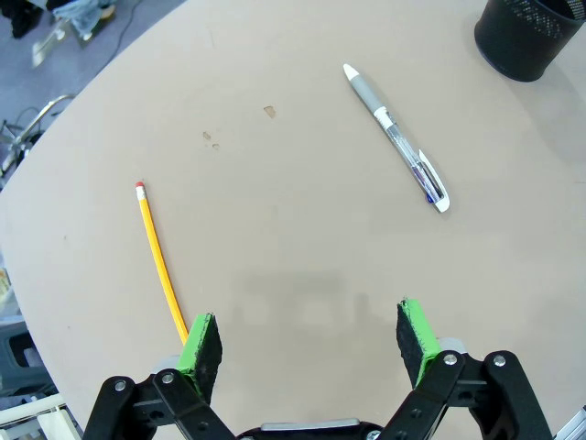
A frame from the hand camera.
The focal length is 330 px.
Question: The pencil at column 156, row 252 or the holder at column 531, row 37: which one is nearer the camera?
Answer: The holder.

